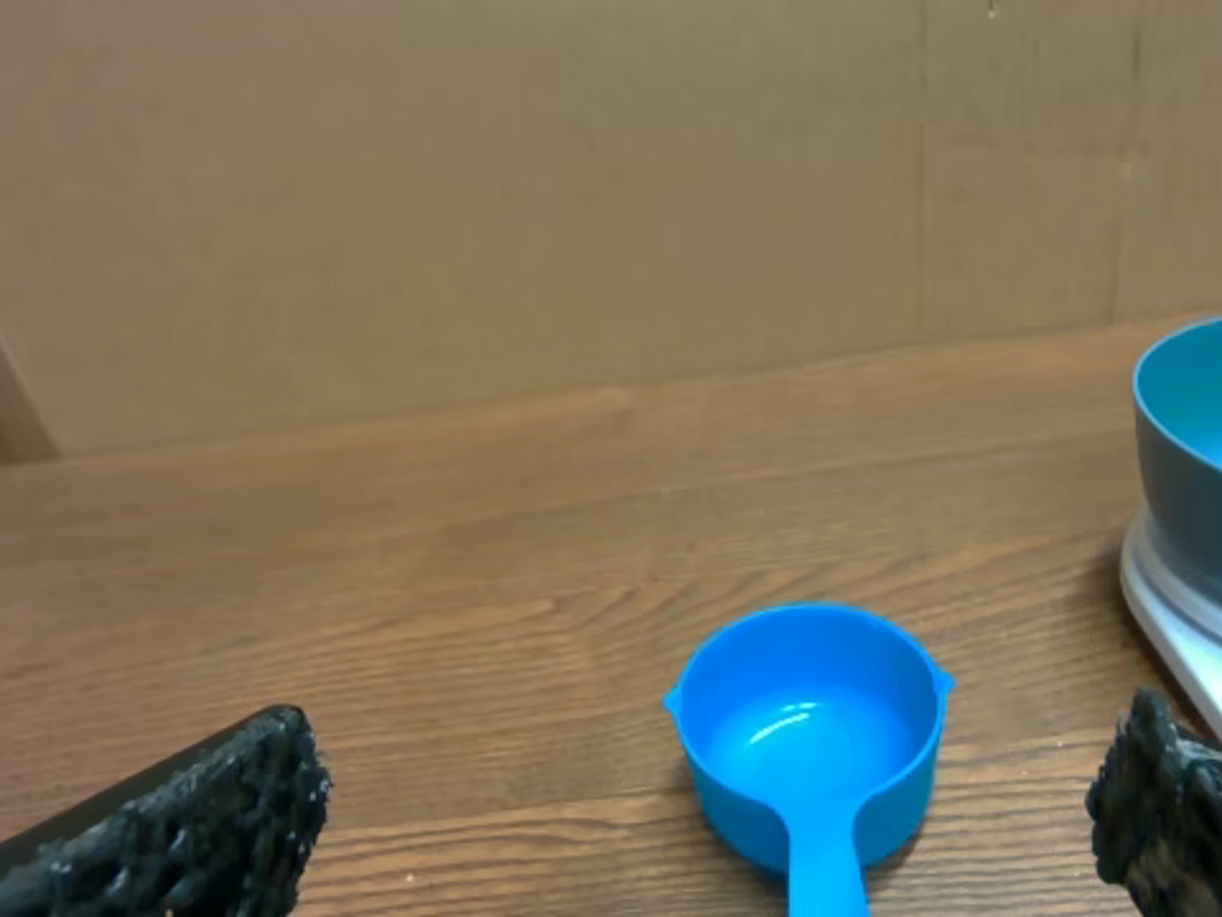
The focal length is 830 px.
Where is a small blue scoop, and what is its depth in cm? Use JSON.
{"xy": [810, 696], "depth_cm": 31.1}
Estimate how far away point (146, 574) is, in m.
0.466
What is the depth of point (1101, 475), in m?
0.443
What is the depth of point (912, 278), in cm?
60.1
